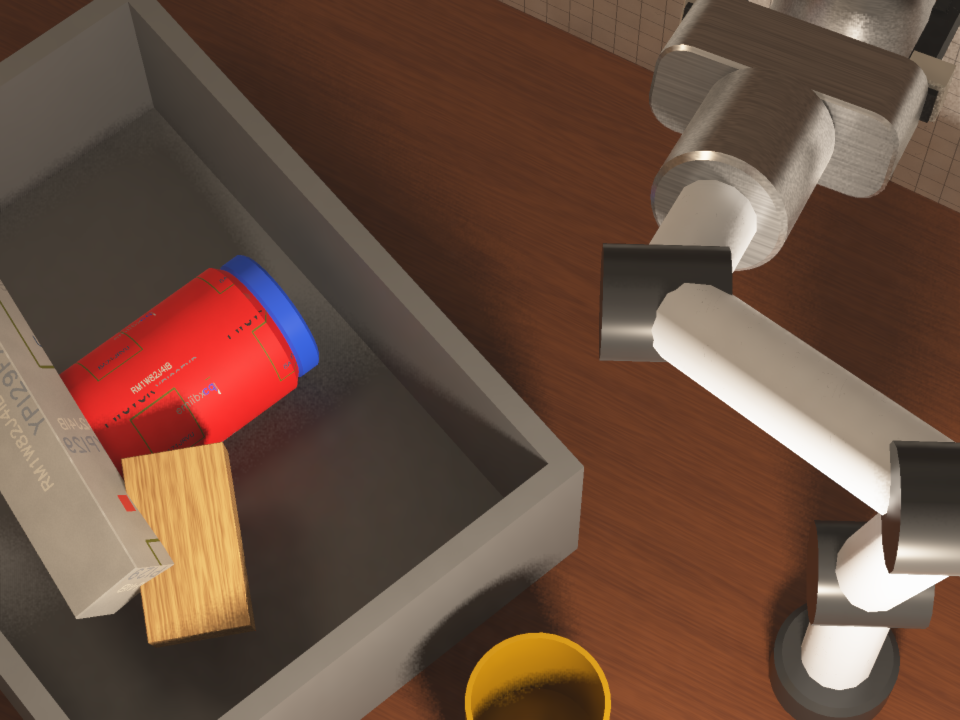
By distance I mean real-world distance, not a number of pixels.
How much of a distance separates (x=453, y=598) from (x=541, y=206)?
292mm

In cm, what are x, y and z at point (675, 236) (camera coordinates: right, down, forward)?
(8.8, -5.5, 109.8)

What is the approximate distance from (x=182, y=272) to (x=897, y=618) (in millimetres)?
499

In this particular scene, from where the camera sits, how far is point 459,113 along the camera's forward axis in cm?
151.2

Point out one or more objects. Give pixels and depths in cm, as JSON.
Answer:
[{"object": "jar", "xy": [194, 364], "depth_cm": 134.7}]

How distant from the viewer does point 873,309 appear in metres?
1.452

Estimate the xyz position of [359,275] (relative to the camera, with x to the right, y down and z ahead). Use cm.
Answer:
(-6.7, -4.7, 136.0)

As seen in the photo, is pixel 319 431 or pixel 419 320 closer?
pixel 419 320

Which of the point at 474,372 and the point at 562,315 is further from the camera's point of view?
the point at 562,315

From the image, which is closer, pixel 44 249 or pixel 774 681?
pixel 774 681

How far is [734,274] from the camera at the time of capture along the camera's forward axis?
146.3cm

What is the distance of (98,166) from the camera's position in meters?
1.494

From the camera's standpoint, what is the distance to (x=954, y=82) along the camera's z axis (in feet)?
5.075

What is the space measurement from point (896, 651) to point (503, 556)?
0.726 ft

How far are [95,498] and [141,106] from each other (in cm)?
32.4

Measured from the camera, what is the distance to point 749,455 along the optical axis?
1.413m

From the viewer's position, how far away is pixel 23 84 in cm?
139.6

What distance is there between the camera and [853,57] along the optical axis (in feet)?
3.933
